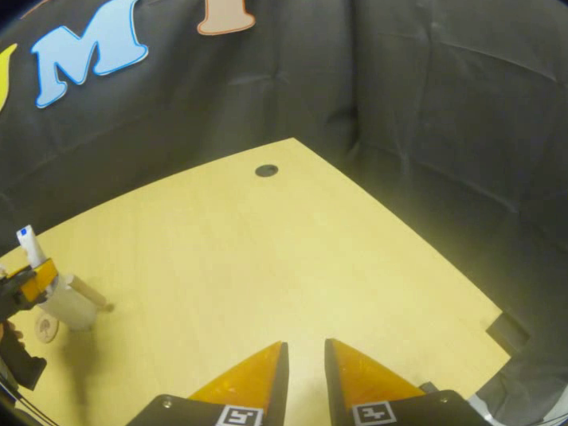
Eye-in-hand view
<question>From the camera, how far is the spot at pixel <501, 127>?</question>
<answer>Roughly 329 millimeters.</answer>
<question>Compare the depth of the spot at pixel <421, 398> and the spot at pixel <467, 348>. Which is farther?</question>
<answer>The spot at pixel <467, 348>.</answer>
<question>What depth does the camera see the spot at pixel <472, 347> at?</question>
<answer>Roughly 233 millimeters.</answer>
